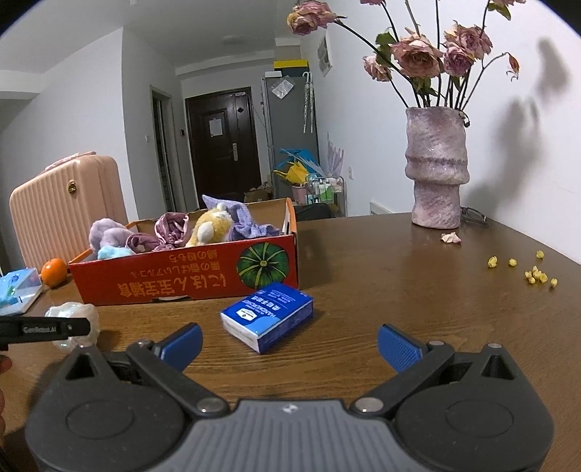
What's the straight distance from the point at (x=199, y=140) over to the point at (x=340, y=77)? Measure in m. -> 3.39
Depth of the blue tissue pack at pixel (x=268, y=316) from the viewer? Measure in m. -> 0.23
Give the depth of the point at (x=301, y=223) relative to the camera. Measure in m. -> 0.58
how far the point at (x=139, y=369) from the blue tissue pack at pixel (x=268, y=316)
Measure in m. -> 0.16
